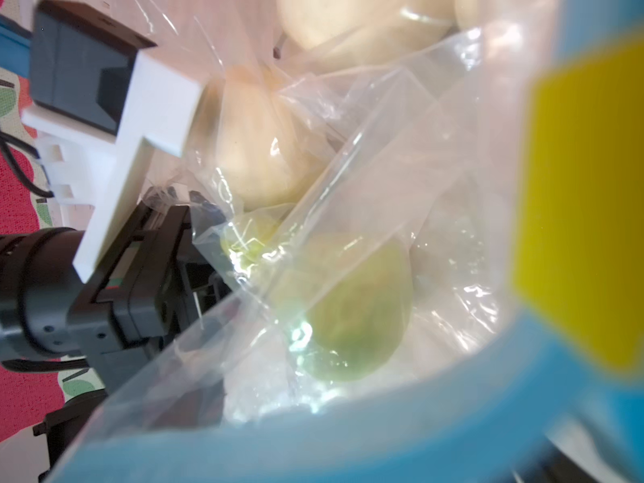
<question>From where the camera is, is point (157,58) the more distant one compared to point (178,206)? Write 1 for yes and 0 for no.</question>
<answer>0</answer>
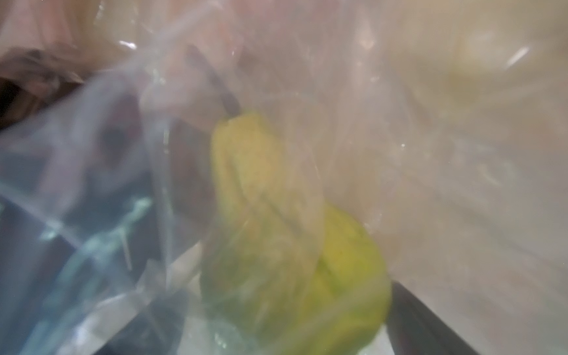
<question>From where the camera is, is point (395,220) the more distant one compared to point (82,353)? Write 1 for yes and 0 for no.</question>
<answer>0</answer>
